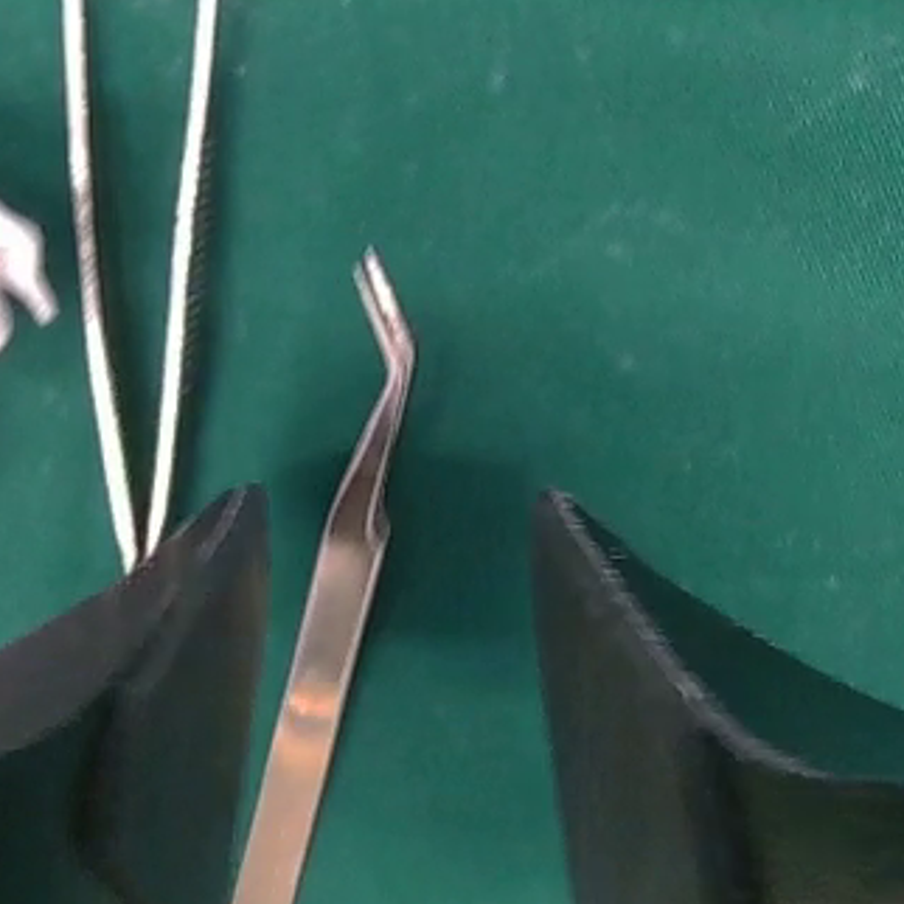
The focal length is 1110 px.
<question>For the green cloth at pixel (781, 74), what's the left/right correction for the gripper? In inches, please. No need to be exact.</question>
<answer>Right: 2 inches.</answer>
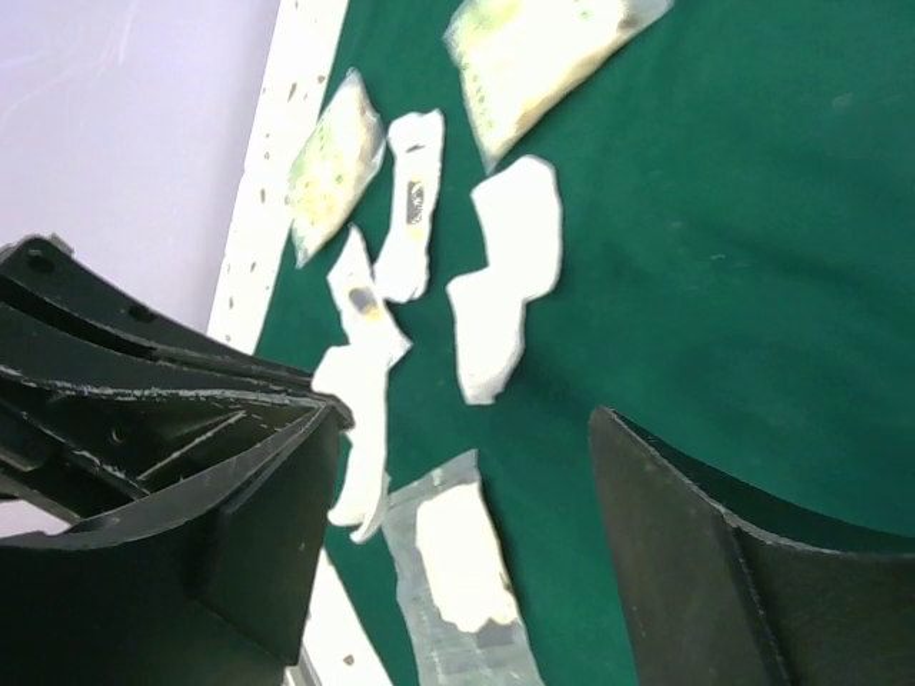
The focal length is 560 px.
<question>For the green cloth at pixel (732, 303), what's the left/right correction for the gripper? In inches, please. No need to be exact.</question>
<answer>Right: 4 inches.</answer>
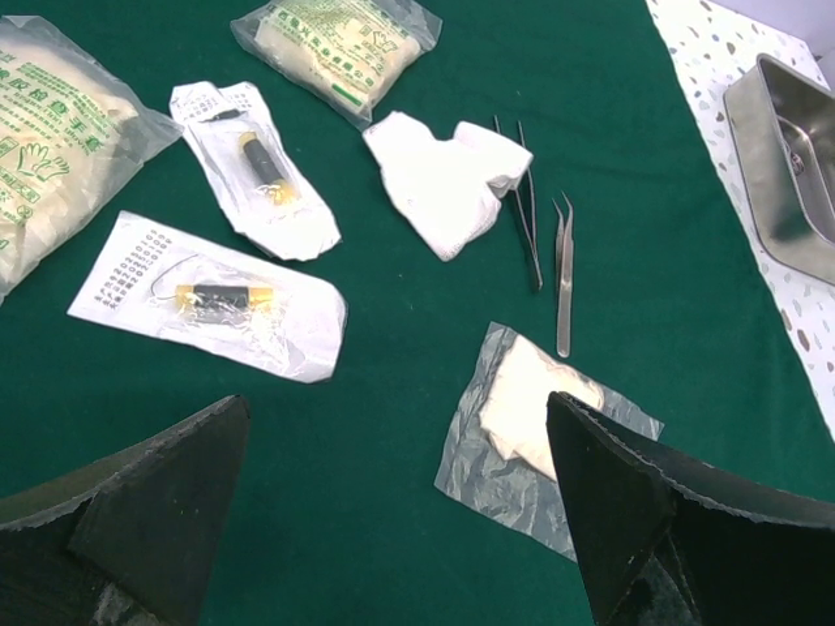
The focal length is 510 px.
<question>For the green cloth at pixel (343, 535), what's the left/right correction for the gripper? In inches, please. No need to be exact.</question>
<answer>Left: 1 inch.</answer>
